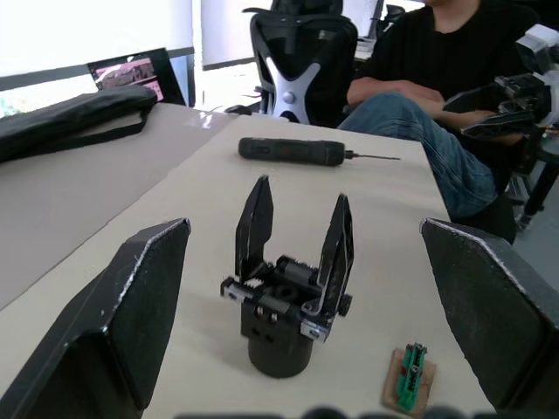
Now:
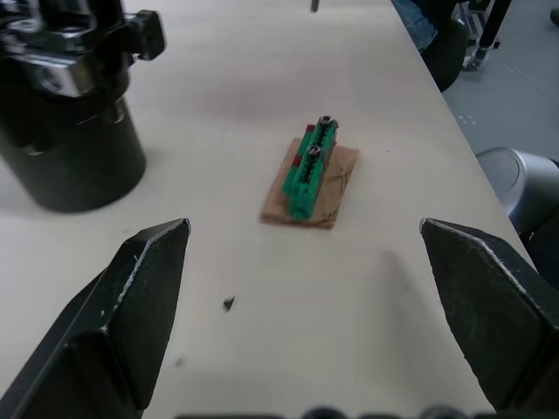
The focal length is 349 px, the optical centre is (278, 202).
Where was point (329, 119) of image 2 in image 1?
[422, 346]
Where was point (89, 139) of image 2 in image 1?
[304, 347]
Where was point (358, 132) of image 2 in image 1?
[435, 349]
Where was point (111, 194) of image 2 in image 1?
[298, 370]
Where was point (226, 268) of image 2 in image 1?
out of view
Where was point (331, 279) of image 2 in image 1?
out of view
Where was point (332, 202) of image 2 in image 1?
[422, 403]
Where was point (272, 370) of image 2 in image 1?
out of view
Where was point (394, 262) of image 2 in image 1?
out of view
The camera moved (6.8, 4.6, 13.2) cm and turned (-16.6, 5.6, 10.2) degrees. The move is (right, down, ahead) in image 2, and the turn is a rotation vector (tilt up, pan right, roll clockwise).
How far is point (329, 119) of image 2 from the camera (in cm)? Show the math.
Same point in image 1: (422, 346)
Lens distortion: small
Corrected for the turn = (422, 346) rotated by (16.6, -5.6, -10.2) degrees = (388, 213)
Parallax in y = 213 − 119 = 94 px
Pixels from centre = 213 − 202 = 11 px
Depth = (focal length × move down − pixels from centre × move ahead) / parallax = (349 × 4.6 − 11 × 13.2) / 94 = (1605.4 − 145.2) / 94 = 1460.2 / 94 = 15.5 cm
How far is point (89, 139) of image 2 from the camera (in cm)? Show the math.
Same point in image 1: (304, 347)
Lens distortion: small
Corrected for the turn = (304, 347) rotated by (16.6, -5.6, -10.2) degrees = (284, 235)
Parallax in x = 284 − 89 = 195 px
Pixels from centre = 284 − 278 = 6 px
Depth = (focal length × move right − pixels from centre × move ahead) / parallax = (349 × 6.8 − 6 × 13.2) / 195 = (2373.2 − 79.2) / 195 = 2294 / 195 = 11.8 cm
